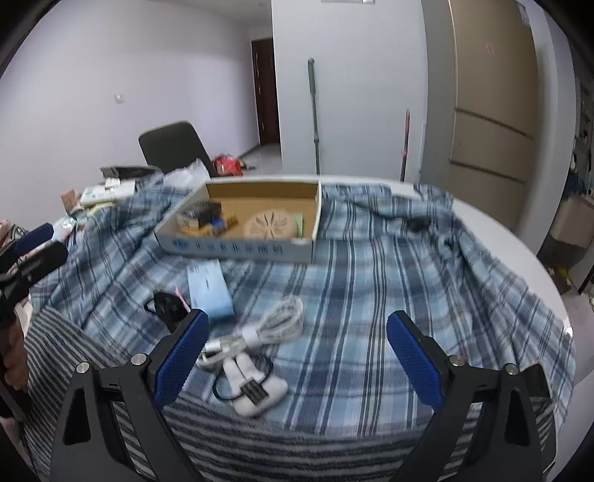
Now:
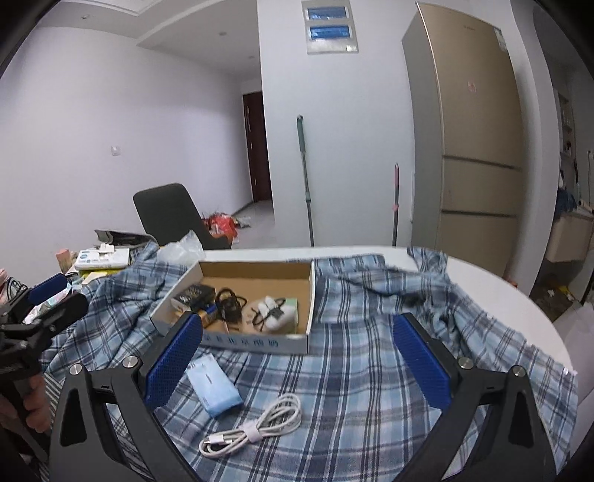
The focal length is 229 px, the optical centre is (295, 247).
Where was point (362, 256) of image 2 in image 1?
[369, 186]
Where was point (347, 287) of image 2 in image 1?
[353, 209]
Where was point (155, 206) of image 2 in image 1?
[161, 143]
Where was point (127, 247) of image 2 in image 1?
[133, 180]
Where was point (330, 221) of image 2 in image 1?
[337, 163]
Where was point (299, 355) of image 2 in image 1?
[303, 263]
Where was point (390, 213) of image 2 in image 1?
[399, 157]
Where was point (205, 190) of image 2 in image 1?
[211, 132]
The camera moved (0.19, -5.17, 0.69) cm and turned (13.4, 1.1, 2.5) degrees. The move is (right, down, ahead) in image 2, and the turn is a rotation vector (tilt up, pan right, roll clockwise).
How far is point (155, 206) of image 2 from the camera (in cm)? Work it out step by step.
In image 1: (161, 143)
Lens distortion: too large to triangulate
Estimated depth ≈ 96.6 cm
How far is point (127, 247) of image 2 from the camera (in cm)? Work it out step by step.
In image 1: (133, 180)
Lens distortion: too large to triangulate
Estimated depth ≈ 54.2 cm
